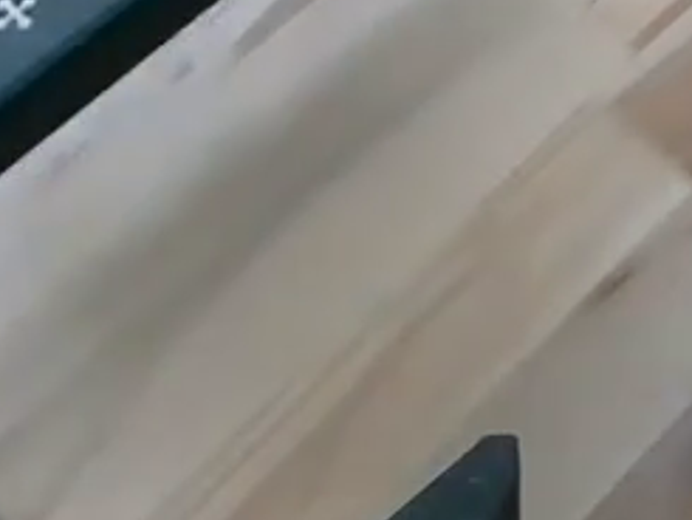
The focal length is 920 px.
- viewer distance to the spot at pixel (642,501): 0.244 meters.
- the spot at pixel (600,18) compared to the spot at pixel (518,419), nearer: The spot at pixel (518,419).
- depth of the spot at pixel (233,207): 0.297 meters.
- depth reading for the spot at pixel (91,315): 0.292 meters.
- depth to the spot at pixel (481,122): 0.294 meters.
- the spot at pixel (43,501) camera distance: 0.274 meters.
